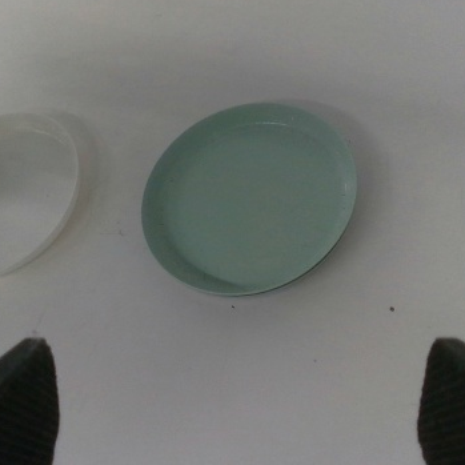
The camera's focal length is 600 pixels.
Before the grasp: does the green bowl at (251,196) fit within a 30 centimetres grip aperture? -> Yes
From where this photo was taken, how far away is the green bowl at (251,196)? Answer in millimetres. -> About 525 millimetres.
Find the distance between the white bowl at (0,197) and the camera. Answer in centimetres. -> Somewhere near 61.6 centimetres.
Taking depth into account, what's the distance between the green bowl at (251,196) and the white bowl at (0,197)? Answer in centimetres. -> Somewhere around 26.5 centimetres.
